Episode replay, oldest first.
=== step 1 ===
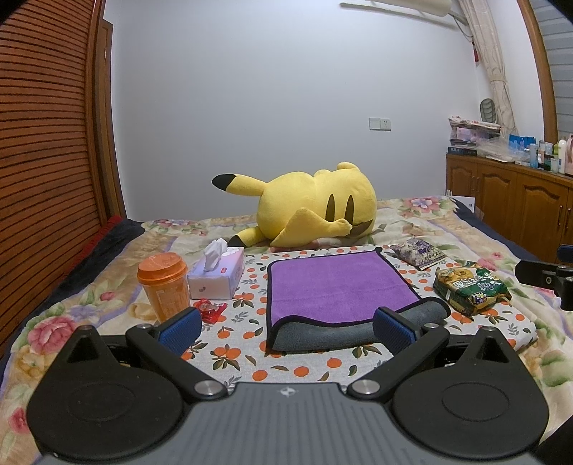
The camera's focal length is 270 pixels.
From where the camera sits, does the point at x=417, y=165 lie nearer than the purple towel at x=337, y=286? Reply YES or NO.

NO

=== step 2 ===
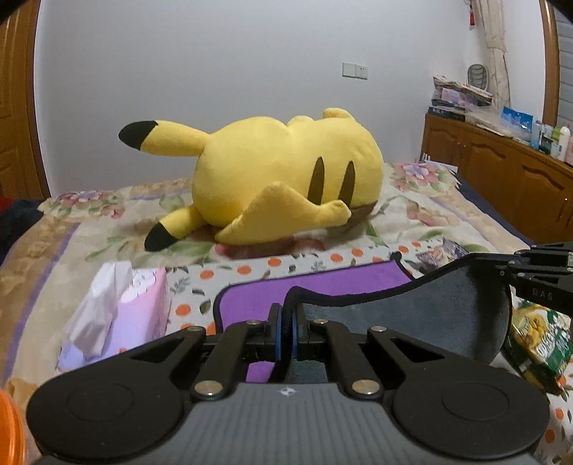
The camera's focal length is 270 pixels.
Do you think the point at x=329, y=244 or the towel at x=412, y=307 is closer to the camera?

the towel at x=412, y=307

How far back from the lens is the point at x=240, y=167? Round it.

roughly 17 inches

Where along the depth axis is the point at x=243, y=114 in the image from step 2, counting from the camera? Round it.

roughly 53 inches

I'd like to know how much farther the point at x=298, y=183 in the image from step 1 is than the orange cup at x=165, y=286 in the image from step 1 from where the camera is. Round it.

roughly 18 inches

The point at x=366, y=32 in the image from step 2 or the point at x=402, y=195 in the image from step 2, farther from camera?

the point at x=366, y=32 in the image from step 2

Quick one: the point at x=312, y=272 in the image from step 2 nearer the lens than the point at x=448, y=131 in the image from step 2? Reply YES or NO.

YES

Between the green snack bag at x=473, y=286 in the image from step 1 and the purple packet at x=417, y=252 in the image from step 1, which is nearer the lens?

the green snack bag

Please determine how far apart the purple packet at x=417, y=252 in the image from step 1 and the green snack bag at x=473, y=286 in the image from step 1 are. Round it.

roughly 8 inches

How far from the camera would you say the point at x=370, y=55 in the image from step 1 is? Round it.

roughly 61 inches

